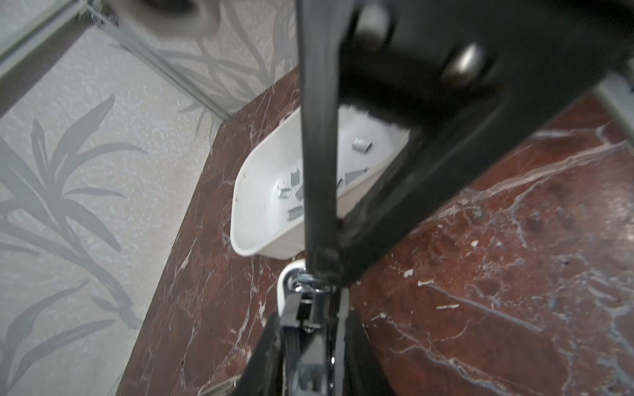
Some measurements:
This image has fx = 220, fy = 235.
Q: What distance is the spot at (261, 294) from the camera at?
A: 294 mm
Q: What distance is the spot at (272, 288) from the camera at?
A: 285 mm
Q: What distance is the spot at (88, 220) from the camera at?
A: 472 mm
Q: What distance is the spot at (230, 320) from the camera at?
A: 308 mm
